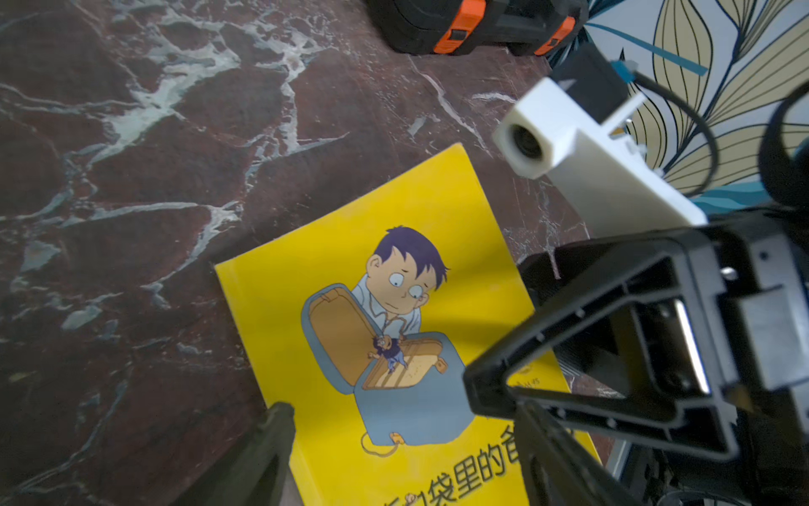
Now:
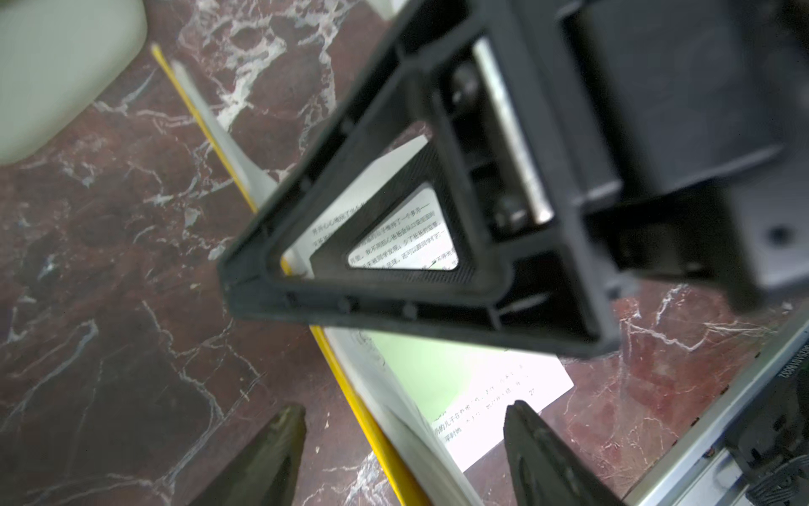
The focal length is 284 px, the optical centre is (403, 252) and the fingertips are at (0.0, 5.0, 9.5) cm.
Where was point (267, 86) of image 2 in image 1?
[209, 99]
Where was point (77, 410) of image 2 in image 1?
out of view
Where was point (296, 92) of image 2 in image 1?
[248, 116]
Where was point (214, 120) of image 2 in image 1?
[116, 119]
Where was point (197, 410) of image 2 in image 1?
out of view
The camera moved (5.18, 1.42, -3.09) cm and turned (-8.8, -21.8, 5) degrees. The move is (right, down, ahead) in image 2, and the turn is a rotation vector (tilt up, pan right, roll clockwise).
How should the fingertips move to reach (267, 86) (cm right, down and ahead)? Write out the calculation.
In image 1: (209, 99)
Lens distortion: small
Corrected for the turn = (209, 99) rotated by (8.8, 21.8, -5) degrees = (318, 83)
Parallax in x = 318 − 267 = 51 px
Pixels from centre = 318 − 403 = -85 px
Depth = (focal length × move right − pixels from centre × move ahead) / parallax = (284 × 5.18 − (-85) × (-3.09)) / 51 = (1471.12 − 262.65) / 51 = 1208.47 / 51 = 23.7 cm
Right of the camera ≈ -11.4 cm
Down from the camera ≈ -13.0 cm
Offset = (right, down, depth) − fingertips = (-11.4, -13.0, 23.7) − (0.0, 5.0, 9.5) = (-11.4, -18.0, 14.2) cm
Between the fingers? no
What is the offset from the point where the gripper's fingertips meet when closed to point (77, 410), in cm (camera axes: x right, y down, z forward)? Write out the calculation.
In image 1: out of view, so can't triangulate
Estimated depth ≈ 18.2 cm
Right of the camera ≈ -21.1 cm
Down from the camera ≈ 9.5 cm
Offset = (right, down, depth) − fingertips = (-21.1, 9.5, 18.2) − (0.0, 5.0, 9.5) = (-21.1, 4.5, 8.7) cm
Between the fingers? no
